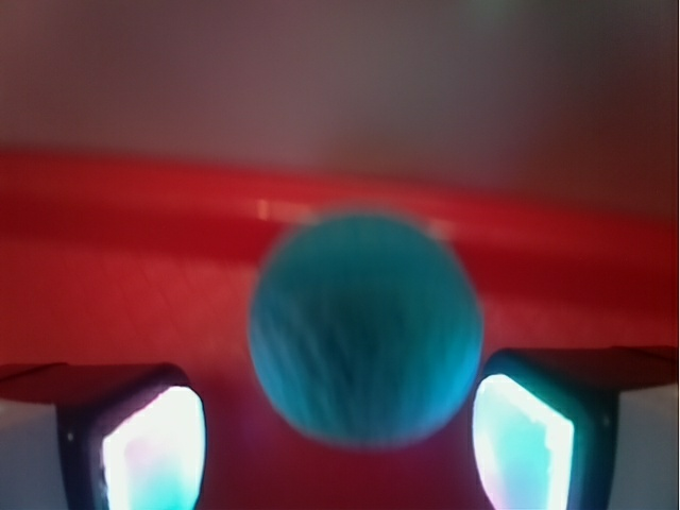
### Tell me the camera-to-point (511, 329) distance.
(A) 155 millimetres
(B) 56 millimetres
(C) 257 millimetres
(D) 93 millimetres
D

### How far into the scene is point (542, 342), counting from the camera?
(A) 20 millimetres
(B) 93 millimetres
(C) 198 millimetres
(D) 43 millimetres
B

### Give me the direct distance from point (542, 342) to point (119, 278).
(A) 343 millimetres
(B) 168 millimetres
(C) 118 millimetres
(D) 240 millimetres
C

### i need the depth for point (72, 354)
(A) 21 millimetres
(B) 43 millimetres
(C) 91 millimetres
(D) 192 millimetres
C

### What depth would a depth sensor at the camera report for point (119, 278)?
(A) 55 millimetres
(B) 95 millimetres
B

